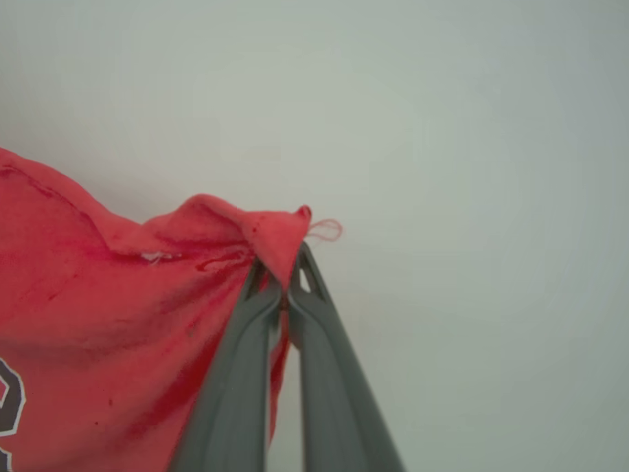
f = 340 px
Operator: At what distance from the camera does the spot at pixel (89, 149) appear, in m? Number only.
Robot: 0.322
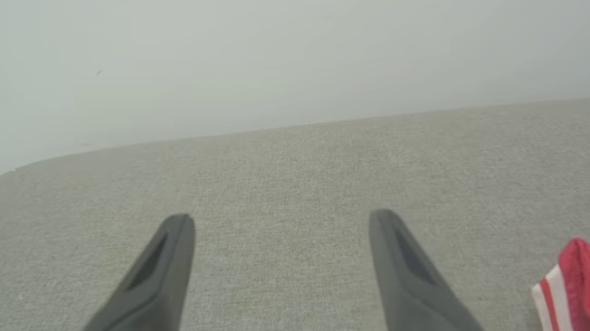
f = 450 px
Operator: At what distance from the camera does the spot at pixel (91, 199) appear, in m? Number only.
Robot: 0.387
